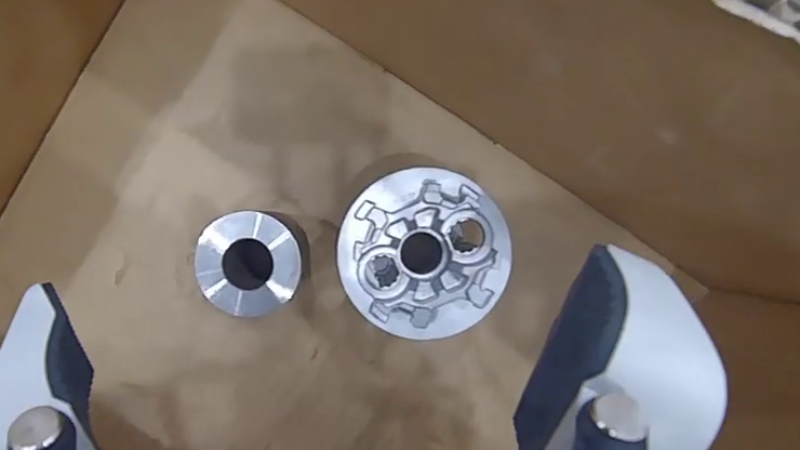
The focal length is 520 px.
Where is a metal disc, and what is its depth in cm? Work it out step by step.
Location: (247, 253)
Endpoints: (195, 263), (302, 263)
Size in pixels = 302 − 195 = 107 px
Physical size ≈ 3.7 cm
Depth = focal length × physical size ÷ size in pixels = 520 × 3.7 ÷ 107 = 18.0 cm
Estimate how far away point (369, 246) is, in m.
0.174
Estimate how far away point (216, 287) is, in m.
0.182
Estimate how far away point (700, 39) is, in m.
0.091
